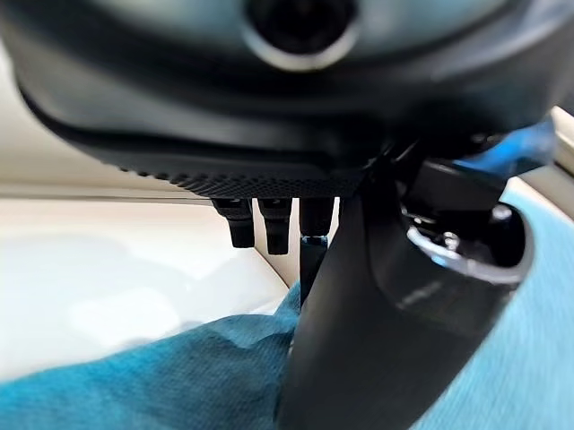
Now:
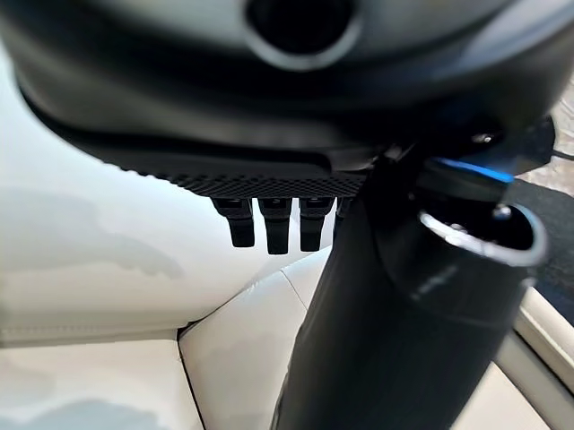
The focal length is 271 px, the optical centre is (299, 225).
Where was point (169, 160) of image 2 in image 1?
on the gripper
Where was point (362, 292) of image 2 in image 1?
on the gripper
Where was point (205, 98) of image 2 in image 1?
on the gripper
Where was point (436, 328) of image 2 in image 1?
on the gripper
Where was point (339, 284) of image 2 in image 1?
on the gripper
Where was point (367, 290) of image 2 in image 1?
on the gripper
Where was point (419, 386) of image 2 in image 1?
on the gripper
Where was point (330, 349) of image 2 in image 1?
on the gripper
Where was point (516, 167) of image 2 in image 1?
on the gripper
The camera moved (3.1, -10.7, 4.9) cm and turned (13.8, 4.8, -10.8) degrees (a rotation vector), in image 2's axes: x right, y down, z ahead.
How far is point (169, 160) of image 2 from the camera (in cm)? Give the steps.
In image 1: it moves with the camera, so can't triangulate
Estimated depth ≈ 6.2 cm
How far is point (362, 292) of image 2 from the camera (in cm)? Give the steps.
In image 1: it moves with the camera, so can't triangulate
Estimated depth ≈ 6.2 cm
